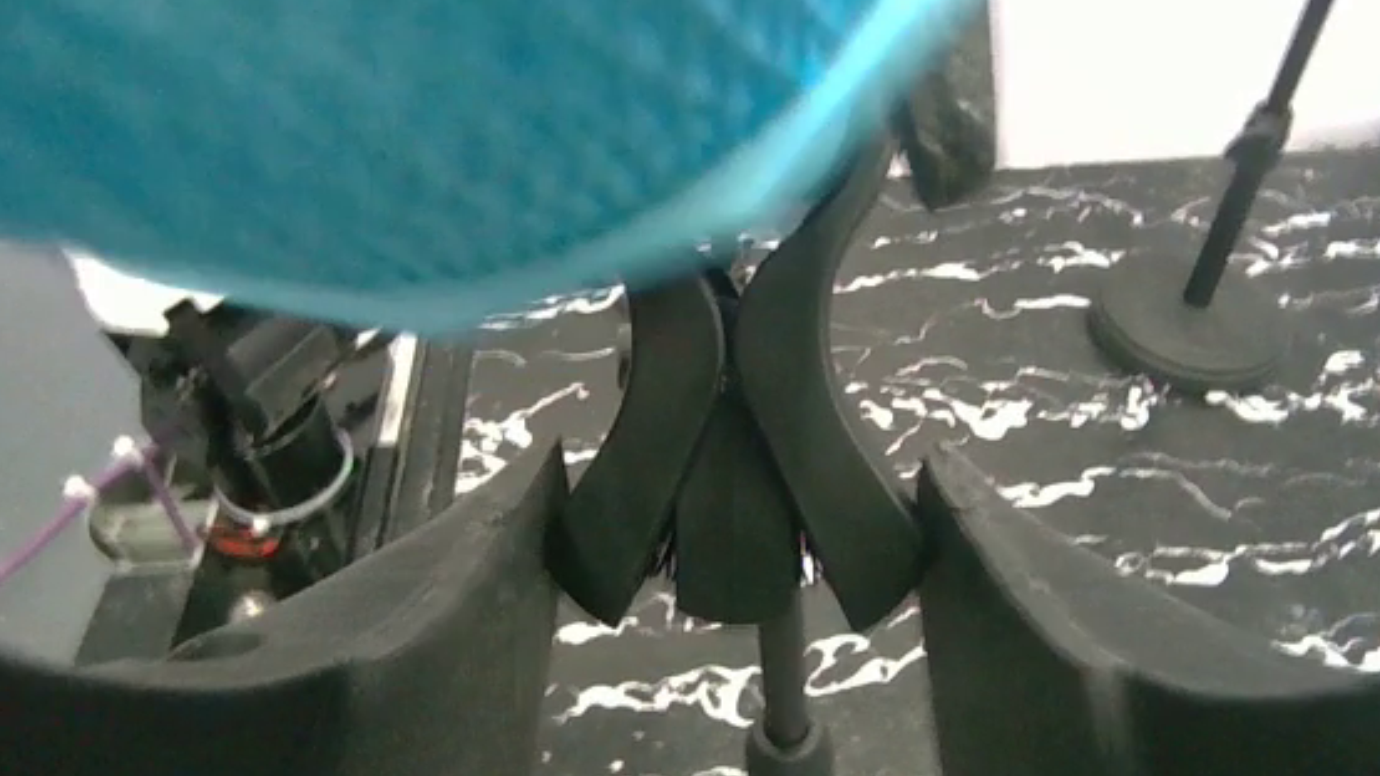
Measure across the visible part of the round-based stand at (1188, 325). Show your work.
Physical size ≈ 11.0 cm
Edge pixels: (1094, 297), (1284, 354)
Size in pixels = √((1284 - 1094)² + (354 - 297)²) = 198 px
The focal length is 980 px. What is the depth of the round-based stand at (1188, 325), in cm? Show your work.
Distance = focal length × physical size / size in pixels = 980 × 11.0 / 198 = 54.4 cm
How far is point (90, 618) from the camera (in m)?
0.448
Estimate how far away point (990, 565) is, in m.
0.096
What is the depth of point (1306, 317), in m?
0.599
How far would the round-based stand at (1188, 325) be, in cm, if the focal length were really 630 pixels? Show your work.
Distance = focal length × physical size / size in pixels = 630 × 11.0 / 198 = 35.0 cm
